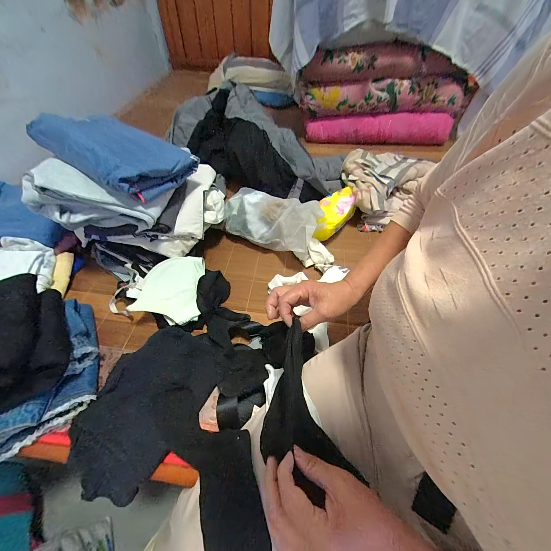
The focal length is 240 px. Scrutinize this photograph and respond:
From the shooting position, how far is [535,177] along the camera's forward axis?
15.9cm

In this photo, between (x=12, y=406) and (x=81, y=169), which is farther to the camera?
(x=81, y=169)

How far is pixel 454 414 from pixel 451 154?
0.282 metres

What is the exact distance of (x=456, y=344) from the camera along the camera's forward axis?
0.193 metres

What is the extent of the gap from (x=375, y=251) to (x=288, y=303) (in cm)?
15.9

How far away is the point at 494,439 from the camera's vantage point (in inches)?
6.61

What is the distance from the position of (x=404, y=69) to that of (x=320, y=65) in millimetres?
310

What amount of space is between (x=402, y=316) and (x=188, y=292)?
0.438m

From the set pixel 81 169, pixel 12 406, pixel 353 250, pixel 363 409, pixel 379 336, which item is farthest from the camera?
pixel 353 250

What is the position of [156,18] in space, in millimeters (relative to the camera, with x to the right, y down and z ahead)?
(-818, -1760, 1674)

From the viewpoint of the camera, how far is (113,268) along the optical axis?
2.042 ft

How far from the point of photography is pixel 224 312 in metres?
0.559

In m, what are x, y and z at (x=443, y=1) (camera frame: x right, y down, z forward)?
(0.524, -0.855, 0.762)

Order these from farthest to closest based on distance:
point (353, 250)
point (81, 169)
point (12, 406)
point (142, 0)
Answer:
point (142, 0) → point (353, 250) → point (81, 169) → point (12, 406)

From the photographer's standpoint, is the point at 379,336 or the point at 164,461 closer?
the point at 379,336

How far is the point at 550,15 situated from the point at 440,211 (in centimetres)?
110.8

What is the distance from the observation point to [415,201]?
363 mm

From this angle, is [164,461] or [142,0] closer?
[164,461]

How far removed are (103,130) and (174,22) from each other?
5.447ft

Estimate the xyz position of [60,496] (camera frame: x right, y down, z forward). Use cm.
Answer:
(-63.1, 64.8, 71.7)

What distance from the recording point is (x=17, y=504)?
0.610m

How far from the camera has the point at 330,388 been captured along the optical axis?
0.383 meters

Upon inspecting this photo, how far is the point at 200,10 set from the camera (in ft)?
4.475
